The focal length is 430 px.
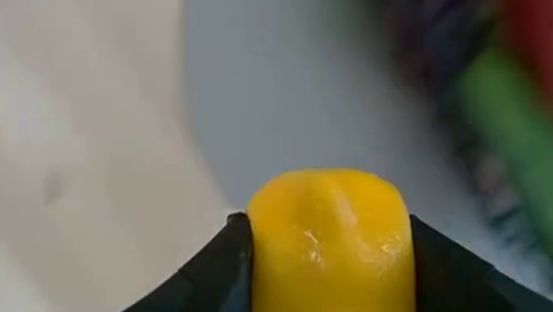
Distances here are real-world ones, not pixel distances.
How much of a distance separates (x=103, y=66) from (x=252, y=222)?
228mm

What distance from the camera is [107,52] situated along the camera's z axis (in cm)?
28.1

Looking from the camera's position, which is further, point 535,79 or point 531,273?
point 531,273

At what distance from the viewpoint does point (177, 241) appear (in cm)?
29.1

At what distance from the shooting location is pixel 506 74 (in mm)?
216

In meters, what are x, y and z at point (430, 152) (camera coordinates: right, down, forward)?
(0.106, -0.002, 0.292)

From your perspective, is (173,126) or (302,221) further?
(173,126)

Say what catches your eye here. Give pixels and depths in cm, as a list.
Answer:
- lemon (327, 270): 8.4 cm

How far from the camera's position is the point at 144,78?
283 mm

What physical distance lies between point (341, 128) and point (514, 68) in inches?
4.29

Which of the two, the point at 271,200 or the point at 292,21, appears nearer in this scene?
the point at 271,200

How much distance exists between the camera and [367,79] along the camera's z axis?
0.29 meters

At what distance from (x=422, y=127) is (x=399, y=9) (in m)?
0.08

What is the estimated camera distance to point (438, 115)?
0.29 meters

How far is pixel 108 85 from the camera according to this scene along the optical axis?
0.28 m

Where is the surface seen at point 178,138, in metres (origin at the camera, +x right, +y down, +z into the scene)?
(-0.065, -0.012, 0.287)

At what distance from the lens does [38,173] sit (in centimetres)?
28.4

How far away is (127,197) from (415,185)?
195mm
